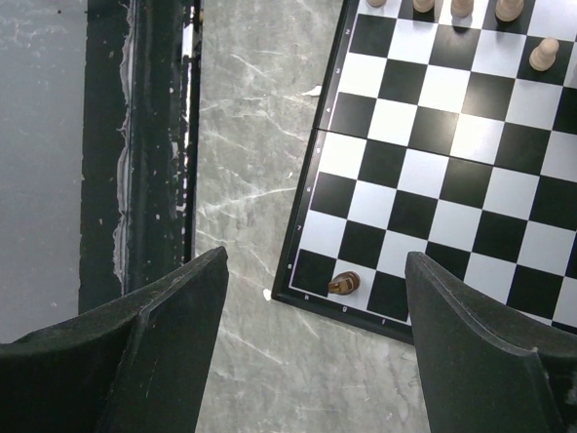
> From where this photo was taken, how far away is the surface at <212, 383> in inches? Leave out the unit.
15.1
> Say which is more distant from the camera: the surface at <190, 68> or the surface at <452, 351>.
surface at <190, 68>
> Depth reading at the surface at <48, 242> in inches? Leave out the unit.
17.6
